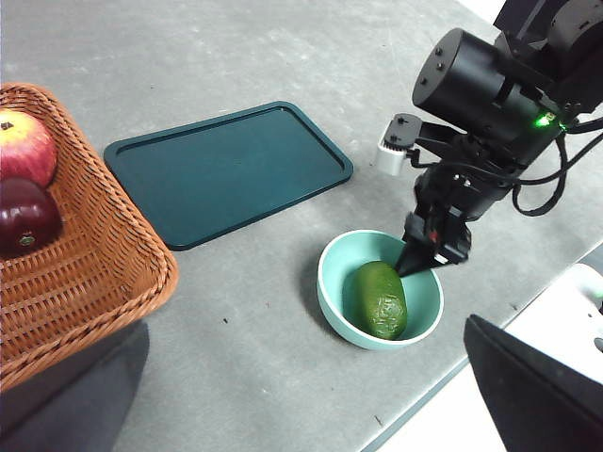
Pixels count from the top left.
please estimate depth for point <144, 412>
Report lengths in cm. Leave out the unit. 32.6
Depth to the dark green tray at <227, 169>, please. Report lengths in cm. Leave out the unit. 49.9
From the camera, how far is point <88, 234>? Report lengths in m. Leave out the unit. 0.397
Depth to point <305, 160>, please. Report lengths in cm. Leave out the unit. 54.2
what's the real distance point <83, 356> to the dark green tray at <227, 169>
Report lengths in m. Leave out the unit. 0.415
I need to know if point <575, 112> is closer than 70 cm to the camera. Yes.
